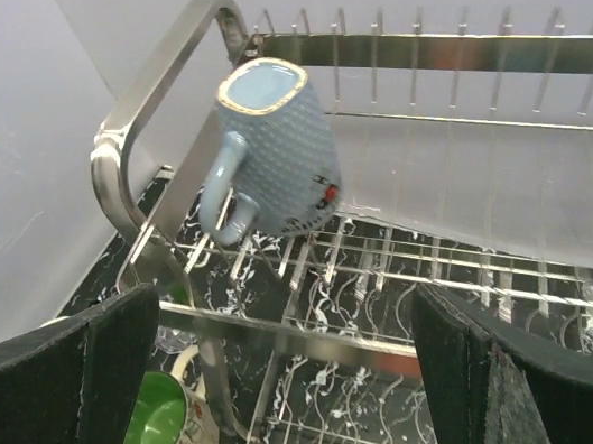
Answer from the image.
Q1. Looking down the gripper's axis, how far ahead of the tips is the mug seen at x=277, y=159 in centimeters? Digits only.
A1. 9.6

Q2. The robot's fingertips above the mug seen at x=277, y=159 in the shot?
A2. no

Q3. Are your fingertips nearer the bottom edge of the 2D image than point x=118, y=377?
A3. no

